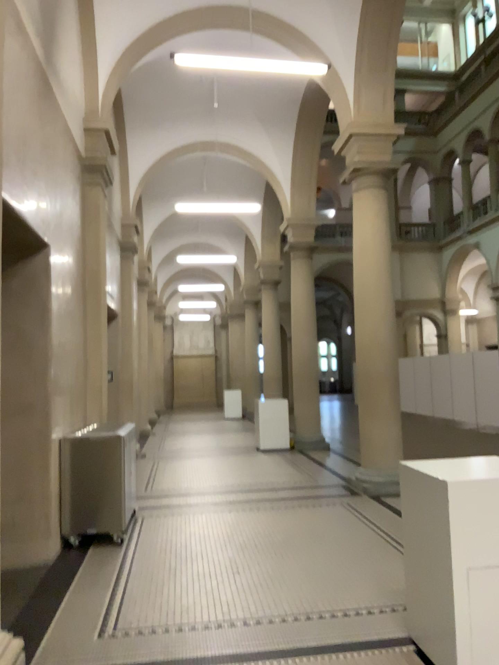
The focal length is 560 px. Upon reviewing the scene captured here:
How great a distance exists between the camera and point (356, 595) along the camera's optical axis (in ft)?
12.3

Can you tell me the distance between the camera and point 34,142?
3906 millimetres

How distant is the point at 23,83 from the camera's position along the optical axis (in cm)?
334

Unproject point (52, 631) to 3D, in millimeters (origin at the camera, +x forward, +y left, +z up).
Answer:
(3359, 1197, -1814)

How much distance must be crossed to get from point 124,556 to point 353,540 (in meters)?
1.98

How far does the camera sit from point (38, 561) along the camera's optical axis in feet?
14.1

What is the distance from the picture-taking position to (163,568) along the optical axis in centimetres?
439

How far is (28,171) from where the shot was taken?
13.0 feet

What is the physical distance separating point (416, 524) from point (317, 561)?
1717mm

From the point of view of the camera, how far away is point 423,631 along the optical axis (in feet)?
9.48

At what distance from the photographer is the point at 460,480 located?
271 cm

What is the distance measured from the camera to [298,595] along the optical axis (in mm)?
3809

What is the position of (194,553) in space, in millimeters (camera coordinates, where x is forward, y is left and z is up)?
(4719, 471, -1887)

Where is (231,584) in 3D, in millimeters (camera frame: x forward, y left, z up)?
(4039, 139, -1842)
